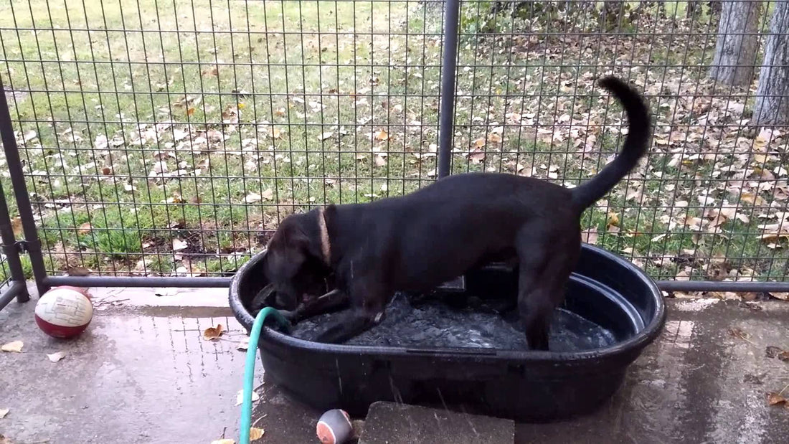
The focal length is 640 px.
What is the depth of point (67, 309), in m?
3.133
